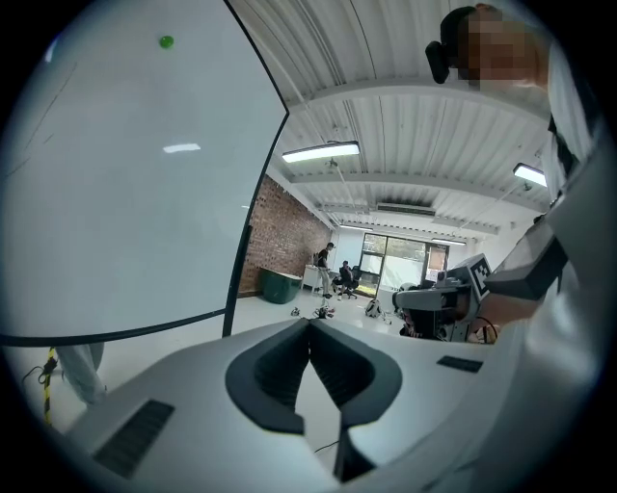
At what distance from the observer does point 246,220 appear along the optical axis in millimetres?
490

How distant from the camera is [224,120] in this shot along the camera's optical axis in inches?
11.65

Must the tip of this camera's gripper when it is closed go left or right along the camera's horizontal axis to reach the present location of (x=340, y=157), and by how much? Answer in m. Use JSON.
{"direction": "right", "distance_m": 0.568}

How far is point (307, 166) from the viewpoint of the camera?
2972mm

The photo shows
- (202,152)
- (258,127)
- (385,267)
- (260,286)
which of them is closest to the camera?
(202,152)

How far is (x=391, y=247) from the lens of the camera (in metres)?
5.04

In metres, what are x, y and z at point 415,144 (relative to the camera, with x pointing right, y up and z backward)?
(1.545, 1.426, -1.595)

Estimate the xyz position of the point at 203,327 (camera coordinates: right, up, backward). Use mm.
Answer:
(-1256, -1016, -1370)

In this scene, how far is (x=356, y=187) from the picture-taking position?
334.4 centimetres

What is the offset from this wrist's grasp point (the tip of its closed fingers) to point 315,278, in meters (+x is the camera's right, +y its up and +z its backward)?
(0.210, -1.176, -4.787)

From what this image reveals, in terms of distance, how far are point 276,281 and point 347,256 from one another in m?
3.27

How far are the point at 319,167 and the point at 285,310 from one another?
10.070ft

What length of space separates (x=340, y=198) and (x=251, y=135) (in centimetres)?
411.9

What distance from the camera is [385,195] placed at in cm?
336.3

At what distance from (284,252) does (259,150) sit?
3395mm

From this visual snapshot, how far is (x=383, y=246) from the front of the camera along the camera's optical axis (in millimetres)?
5090

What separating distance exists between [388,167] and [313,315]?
324.9 cm

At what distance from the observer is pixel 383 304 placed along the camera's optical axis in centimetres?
468.1

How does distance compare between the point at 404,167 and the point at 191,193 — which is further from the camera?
the point at 404,167

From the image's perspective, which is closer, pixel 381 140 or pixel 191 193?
pixel 191 193

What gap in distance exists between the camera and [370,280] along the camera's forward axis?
17.174 feet

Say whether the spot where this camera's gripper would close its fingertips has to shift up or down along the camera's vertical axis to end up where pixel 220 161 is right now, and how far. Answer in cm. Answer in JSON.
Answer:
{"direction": "up", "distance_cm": 27.8}

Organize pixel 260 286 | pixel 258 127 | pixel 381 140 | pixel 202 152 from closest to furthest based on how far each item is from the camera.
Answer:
1. pixel 202 152
2. pixel 258 127
3. pixel 381 140
4. pixel 260 286

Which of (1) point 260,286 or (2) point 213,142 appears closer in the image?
(2) point 213,142

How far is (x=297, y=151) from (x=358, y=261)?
433.9cm

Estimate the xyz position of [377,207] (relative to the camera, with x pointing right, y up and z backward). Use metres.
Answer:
(1.790, 0.935, -3.580)

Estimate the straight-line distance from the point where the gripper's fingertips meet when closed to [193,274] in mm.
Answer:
383
